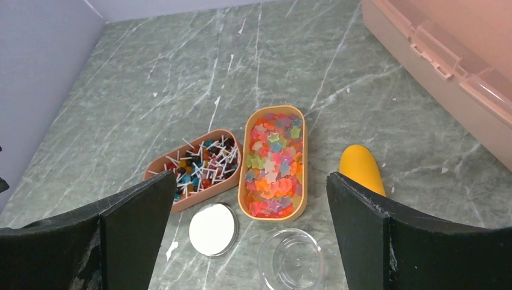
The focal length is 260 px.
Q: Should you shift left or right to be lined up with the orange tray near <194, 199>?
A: I'd say left.
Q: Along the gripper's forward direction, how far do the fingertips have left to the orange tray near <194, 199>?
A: About 13.1 centimetres along the axis.
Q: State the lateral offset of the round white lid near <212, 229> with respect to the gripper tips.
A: Estimate: 7.4 centimetres left.
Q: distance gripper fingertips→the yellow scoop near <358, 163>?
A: approx 28.1 centimetres
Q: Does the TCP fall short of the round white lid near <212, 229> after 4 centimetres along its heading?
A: yes
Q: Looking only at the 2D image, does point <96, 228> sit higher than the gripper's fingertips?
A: No.
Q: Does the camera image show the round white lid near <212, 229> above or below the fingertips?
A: In the camera image, the round white lid near <212, 229> is below the fingertips.
